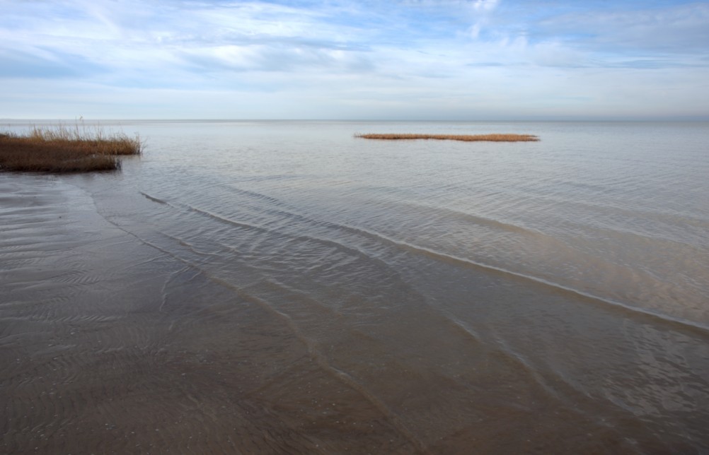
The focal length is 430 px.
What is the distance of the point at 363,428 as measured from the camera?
399 cm

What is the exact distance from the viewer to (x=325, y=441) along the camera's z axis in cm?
380

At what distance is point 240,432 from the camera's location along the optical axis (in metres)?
3.89

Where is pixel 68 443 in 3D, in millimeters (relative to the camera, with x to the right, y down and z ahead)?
(-2426, 1837, 3646)

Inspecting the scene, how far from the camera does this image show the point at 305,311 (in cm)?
641

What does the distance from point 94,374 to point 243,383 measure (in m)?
1.62

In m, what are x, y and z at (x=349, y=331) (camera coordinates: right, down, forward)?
(-0.06, 1.42, 5.82)

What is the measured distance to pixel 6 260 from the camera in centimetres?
814

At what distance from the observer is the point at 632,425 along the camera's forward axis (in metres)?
4.16

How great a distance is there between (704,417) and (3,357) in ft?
24.7

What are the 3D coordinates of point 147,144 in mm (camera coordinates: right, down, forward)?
(-23045, -9257, 47781)

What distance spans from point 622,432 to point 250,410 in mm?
3551

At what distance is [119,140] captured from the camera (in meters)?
34.5

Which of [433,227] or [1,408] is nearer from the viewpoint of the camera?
[1,408]

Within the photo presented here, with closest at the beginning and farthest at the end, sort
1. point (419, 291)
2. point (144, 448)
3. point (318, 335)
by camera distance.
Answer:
point (144, 448), point (318, 335), point (419, 291)

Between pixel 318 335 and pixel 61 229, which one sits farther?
pixel 61 229

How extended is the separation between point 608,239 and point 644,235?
1.25 meters

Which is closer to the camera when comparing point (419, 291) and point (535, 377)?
point (535, 377)

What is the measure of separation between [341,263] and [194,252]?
3272mm

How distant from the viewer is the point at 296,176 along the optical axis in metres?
22.3

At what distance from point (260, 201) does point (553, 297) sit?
35.7 ft

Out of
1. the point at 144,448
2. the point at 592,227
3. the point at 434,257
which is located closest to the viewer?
the point at 144,448

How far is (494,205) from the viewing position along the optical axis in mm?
14820
